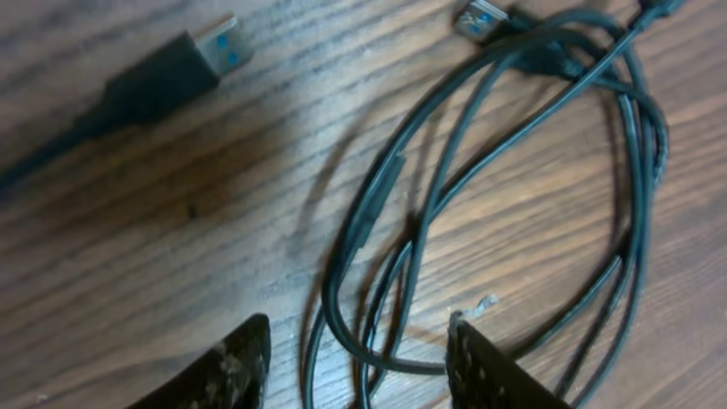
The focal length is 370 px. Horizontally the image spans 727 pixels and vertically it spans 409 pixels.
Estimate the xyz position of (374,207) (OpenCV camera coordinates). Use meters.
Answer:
(0.003, 0.001, 0.134)

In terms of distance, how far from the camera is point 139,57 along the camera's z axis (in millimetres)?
101

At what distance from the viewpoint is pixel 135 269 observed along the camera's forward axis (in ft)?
0.377

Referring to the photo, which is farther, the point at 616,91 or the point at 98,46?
the point at 616,91

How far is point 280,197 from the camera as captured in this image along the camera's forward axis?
0.404ft

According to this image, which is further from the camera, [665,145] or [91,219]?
[665,145]

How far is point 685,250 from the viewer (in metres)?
0.197

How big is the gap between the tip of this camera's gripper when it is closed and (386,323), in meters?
0.057

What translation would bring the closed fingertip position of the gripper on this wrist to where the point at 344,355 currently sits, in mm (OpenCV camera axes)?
(-7, 26, 52)

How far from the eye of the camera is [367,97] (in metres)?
0.124

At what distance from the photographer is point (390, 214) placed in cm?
13.7

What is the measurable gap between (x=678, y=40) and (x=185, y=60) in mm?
197

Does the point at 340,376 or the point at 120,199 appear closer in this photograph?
the point at 120,199

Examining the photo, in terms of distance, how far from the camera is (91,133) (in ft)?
0.334

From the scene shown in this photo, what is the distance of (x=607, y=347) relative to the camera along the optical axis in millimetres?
197

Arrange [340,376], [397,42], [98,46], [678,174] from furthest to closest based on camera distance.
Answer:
[678,174]
[340,376]
[397,42]
[98,46]

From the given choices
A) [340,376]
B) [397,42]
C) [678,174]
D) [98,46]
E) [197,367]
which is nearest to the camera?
[197,367]

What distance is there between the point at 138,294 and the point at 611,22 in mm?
193

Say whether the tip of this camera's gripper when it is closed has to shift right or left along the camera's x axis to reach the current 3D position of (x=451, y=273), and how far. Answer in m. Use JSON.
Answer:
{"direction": "right", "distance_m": 0.037}

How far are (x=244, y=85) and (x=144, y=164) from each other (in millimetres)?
37

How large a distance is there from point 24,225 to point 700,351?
0.338 metres

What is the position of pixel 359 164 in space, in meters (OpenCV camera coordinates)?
(-0.002, -0.014, 0.129)

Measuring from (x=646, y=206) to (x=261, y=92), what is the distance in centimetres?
17.7

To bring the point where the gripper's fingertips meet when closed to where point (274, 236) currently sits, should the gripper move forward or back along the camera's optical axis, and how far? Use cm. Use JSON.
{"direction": "forward", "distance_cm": 3.1}

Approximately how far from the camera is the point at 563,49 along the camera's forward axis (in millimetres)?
131

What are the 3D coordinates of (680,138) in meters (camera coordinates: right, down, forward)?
(0.151, -0.032, 0.174)
